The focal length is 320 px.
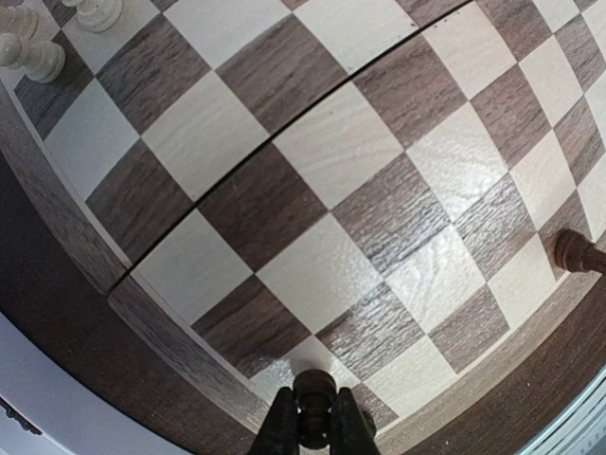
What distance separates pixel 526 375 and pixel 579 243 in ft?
0.345

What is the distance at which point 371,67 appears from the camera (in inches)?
3.48

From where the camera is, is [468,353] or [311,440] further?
[468,353]

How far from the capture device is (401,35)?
0.283 ft

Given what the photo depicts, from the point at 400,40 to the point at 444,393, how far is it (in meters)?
0.139

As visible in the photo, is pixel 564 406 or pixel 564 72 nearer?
pixel 564 72

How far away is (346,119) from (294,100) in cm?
1.6

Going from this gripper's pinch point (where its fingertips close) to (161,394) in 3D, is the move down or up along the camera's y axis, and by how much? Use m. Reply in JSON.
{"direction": "down", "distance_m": 0.027}

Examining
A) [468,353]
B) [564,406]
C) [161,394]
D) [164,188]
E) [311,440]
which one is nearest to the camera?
[311,440]

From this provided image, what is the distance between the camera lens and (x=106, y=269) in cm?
9.5

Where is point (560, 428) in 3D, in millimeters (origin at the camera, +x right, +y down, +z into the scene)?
(209, 162, 178)

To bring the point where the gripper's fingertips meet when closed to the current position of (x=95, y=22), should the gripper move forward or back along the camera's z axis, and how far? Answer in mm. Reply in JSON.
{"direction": "back", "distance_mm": 22}

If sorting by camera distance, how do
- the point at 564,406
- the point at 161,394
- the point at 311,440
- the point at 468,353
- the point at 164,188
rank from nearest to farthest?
1. the point at 311,440
2. the point at 164,188
3. the point at 468,353
4. the point at 161,394
5. the point at 564,406

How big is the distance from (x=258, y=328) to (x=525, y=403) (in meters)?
0.191

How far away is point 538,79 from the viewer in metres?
0.092

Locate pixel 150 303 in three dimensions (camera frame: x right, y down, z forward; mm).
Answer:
(-56, 23, 99)

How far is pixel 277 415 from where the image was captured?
7.3cm

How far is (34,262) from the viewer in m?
0.117

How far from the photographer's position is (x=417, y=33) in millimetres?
86

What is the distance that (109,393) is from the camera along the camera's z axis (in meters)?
0.135

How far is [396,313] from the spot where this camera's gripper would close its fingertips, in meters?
0.041

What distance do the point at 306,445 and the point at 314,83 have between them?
9.7 cm

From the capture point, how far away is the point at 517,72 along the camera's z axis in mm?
91

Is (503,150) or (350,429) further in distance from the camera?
(503,150)

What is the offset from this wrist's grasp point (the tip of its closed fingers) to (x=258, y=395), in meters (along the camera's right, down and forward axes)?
(-0.021, 0.008, 0.017)

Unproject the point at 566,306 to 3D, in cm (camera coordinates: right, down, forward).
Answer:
(12.3, 3.4, 11.7)

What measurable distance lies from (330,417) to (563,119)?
5.46 inches
